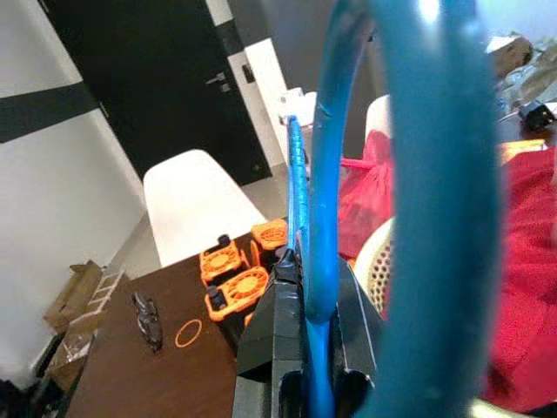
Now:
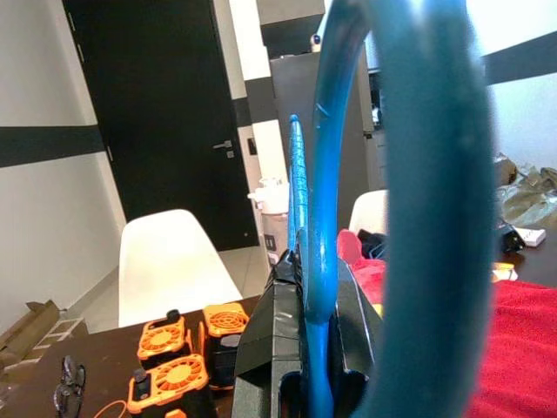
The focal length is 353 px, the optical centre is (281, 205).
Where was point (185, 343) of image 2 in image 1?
[242, 261]
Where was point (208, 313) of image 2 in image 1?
[257, 231]
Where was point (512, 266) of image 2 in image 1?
[542, 141]
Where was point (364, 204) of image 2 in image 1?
[375, 110]
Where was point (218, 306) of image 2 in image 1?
[264, 225]
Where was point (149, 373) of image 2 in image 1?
[219, 288]
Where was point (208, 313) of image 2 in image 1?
[257, 232]
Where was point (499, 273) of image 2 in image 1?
[530, 148]
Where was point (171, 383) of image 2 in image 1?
[242, 293]
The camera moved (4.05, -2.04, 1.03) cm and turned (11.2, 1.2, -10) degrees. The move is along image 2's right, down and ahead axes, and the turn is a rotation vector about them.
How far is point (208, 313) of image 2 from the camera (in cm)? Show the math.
Same point in image 1: (257, 231)
Lens distortion: small
With the camera's turn undone = (257, 231) rotated by (-11.2, -1.2, 10) degrees = (238, 297)
Disparity in x = 238 - 208 = 30 px
Pixels from centre = 238 - 281 = -43 px
Depth = (focal length * move right - pixels from centre * move ahead) / disparity = (353 * 4.05 - (-43) * 1.03) / 30 = (1429.65 - (-44.29)) / 30 = 1473.94 / 30 = 49.1 cm
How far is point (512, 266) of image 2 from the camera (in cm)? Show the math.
Same point in image 1: (542, 141)
Lens distortion: small
With the camera's turn undone = (542, 141) rotated by (-11.2, -1.2, 10) degrees = (531, 255)
Disparity in x = 531 - 512 = 19 px
Pixels from centre = 531 - 281 = 250 px
Depth = (focal length * move right - pixels from centre * move ahead) / disparity = (353 * 4.05 - 250 * 1.03) / 19 = (1429.65 - 257.5) / 19 = 1172.15 / 19 = 61.7 cm
